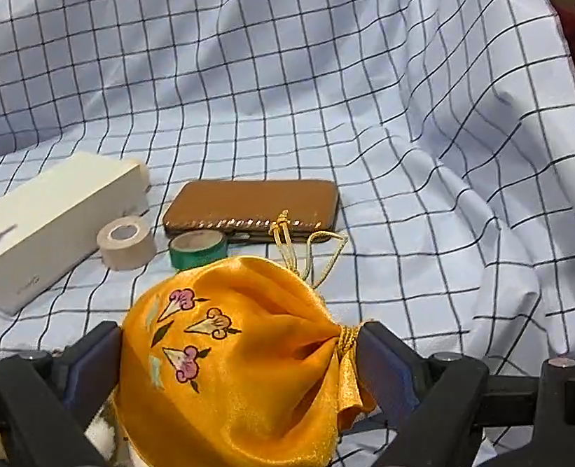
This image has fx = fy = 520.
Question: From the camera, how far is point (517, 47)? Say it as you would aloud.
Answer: fourteen inches

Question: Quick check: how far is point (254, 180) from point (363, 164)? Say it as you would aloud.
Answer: five inches

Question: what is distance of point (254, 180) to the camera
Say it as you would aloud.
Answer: nineteen inches

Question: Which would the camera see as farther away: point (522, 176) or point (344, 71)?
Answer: point (344, 71)

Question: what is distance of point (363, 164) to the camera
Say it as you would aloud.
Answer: twenty-one inches

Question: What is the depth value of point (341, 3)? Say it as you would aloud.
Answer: twenty-two inches

